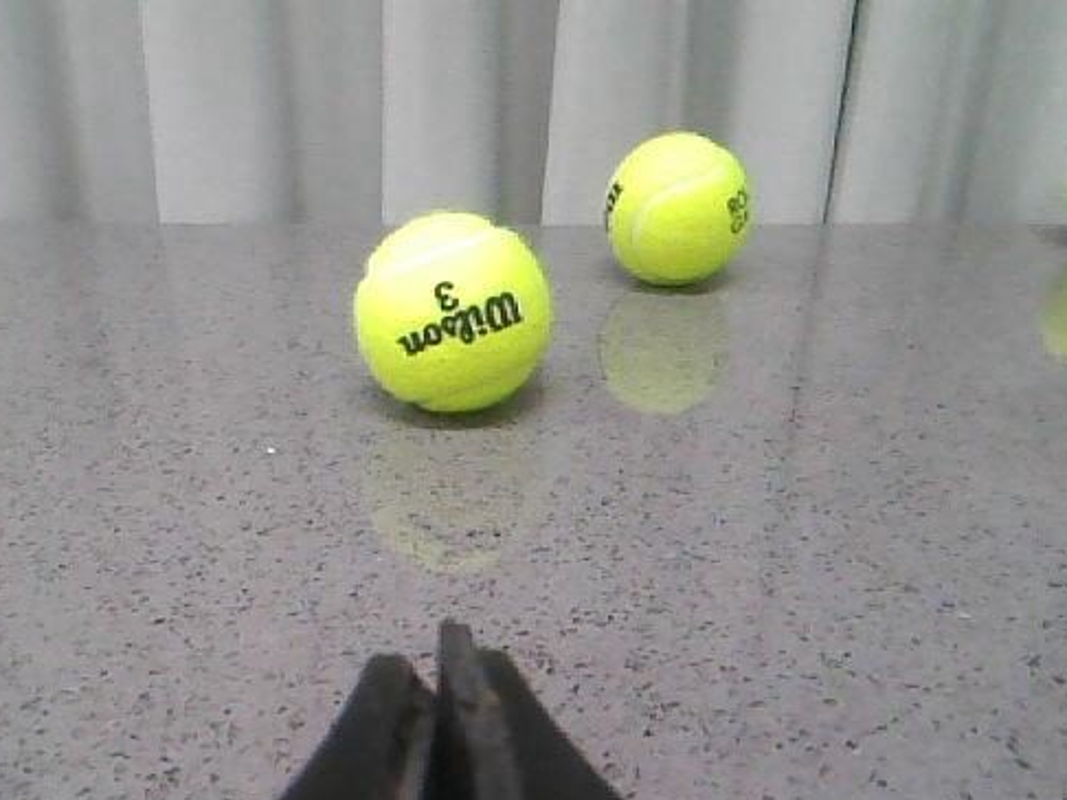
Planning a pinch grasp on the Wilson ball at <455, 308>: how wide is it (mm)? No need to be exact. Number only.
68
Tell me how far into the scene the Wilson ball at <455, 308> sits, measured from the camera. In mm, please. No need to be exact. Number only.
355
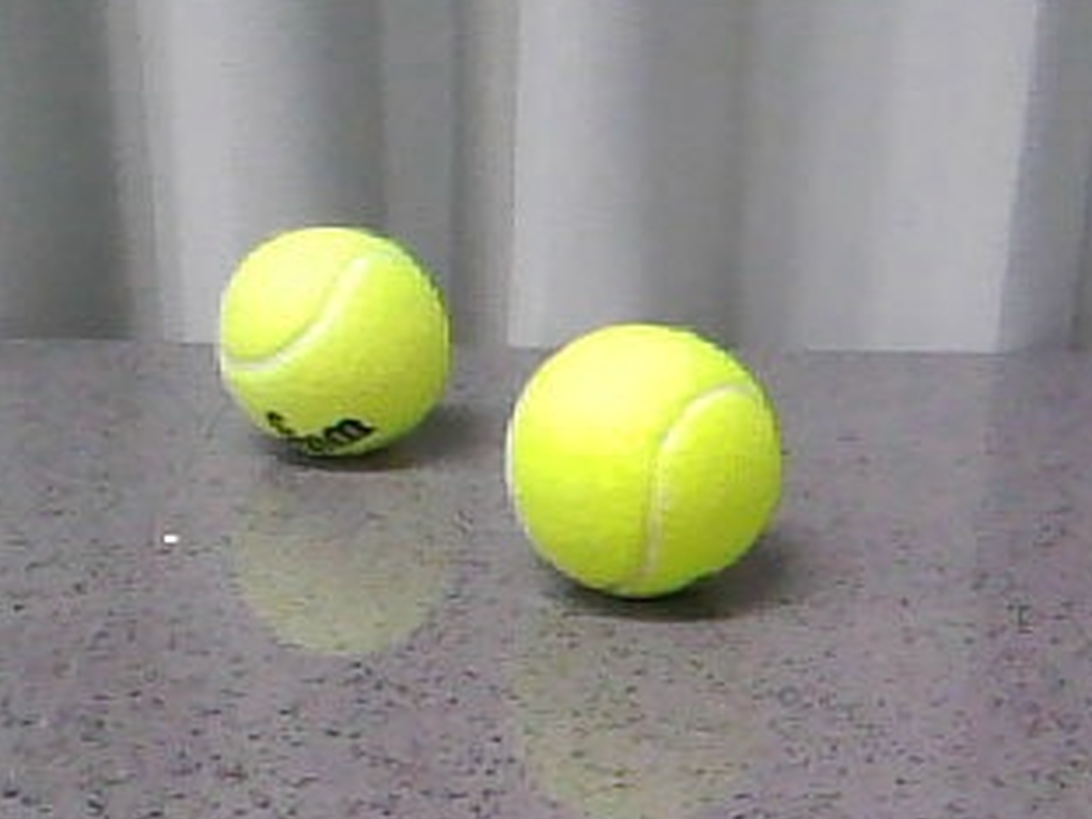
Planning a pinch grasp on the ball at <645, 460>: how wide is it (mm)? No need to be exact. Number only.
66
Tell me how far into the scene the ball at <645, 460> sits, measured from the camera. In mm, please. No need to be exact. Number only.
399
